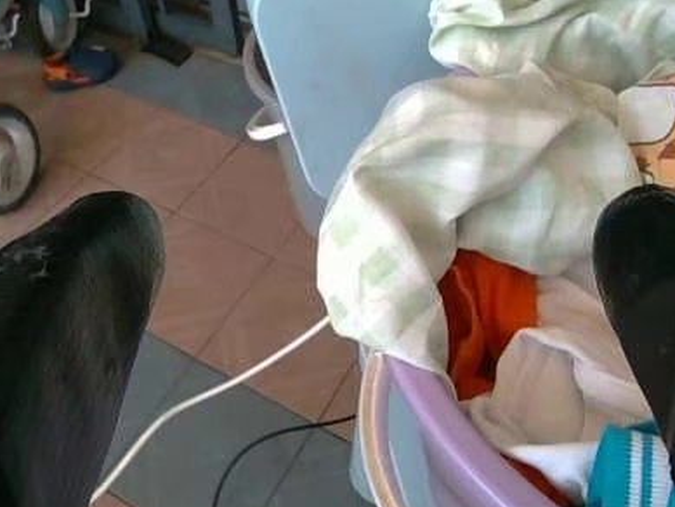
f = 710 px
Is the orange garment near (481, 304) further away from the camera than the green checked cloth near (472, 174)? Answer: Yes
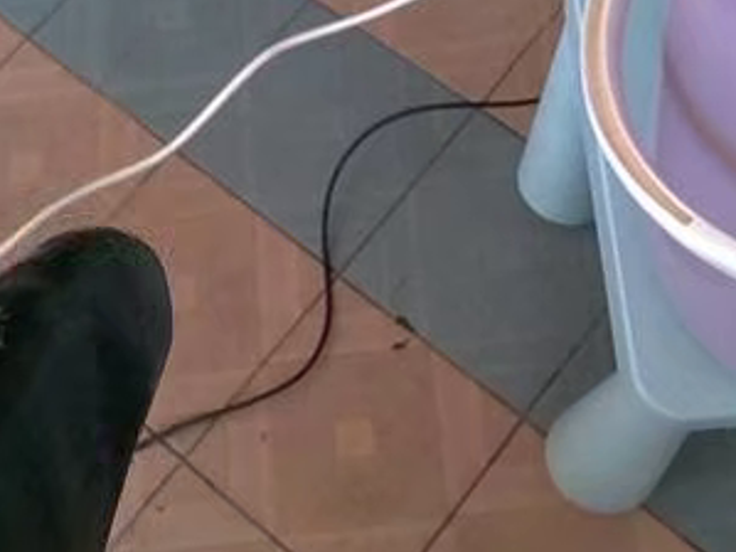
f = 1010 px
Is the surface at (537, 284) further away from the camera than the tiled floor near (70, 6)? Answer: No
